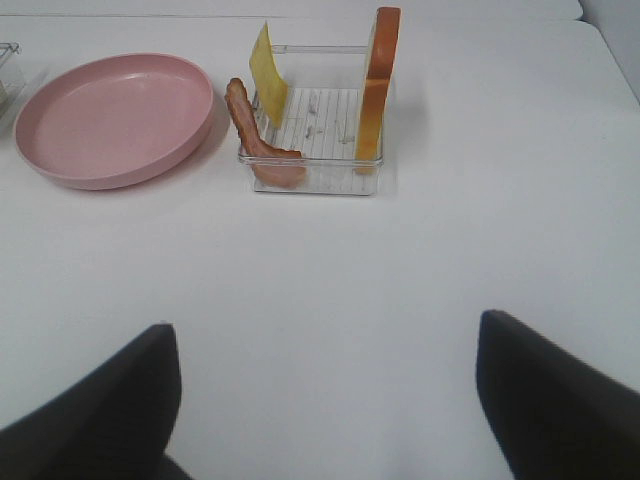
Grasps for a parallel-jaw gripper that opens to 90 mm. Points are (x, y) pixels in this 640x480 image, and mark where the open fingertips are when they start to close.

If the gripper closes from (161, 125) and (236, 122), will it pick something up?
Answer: Yes

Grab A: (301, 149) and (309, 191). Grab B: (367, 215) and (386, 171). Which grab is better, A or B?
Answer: A

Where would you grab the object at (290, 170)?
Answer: [[292, 193], [315, 153]]

